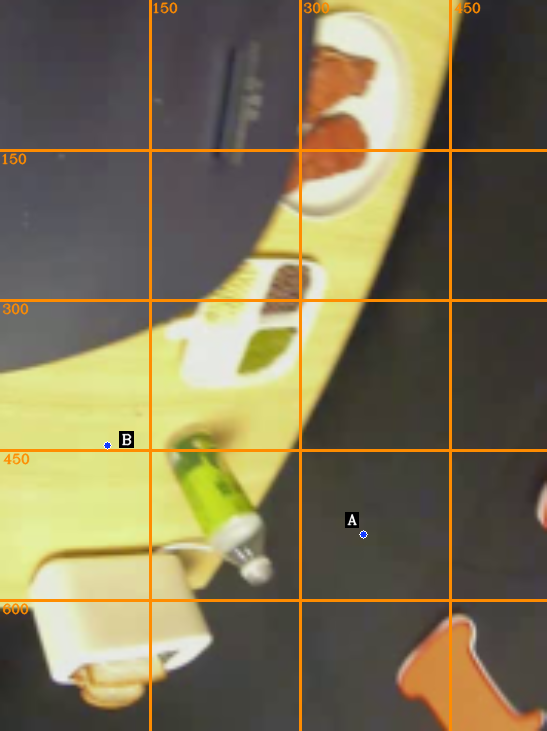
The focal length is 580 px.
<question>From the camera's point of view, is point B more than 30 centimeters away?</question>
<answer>Yes.</answer>
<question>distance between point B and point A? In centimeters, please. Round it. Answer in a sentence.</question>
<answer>That's roughly 38 centimeters.</answer>
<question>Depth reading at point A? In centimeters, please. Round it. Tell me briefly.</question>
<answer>Approximately 73 centimeters.</answer>
